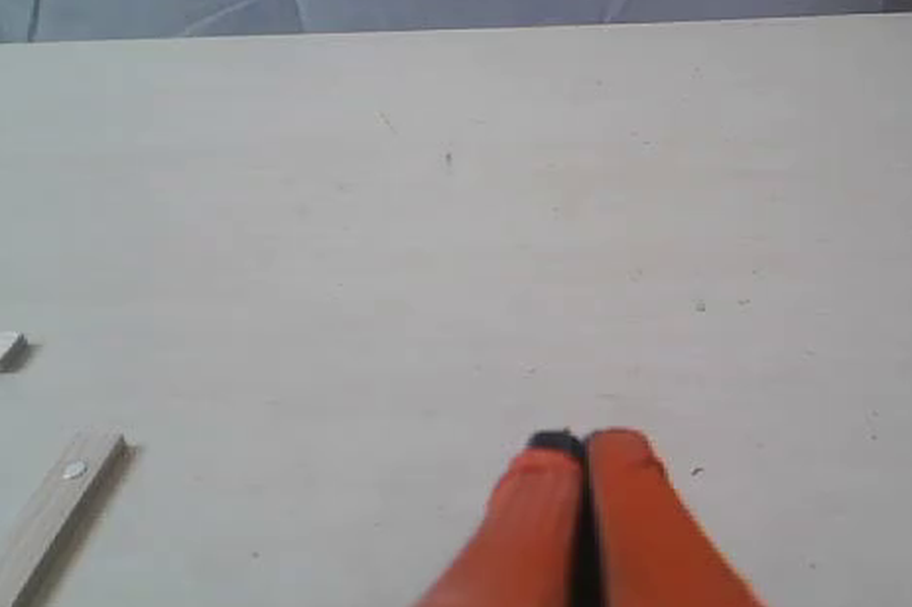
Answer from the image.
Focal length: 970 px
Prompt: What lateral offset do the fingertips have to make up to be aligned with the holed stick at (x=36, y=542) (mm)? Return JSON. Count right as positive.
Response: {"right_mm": -183}

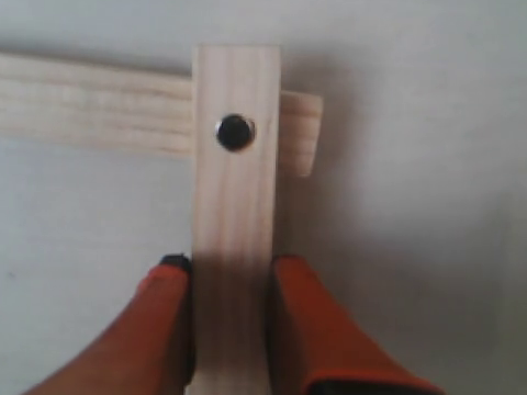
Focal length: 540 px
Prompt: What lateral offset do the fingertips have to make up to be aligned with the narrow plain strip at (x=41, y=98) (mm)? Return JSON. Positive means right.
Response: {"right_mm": -43}

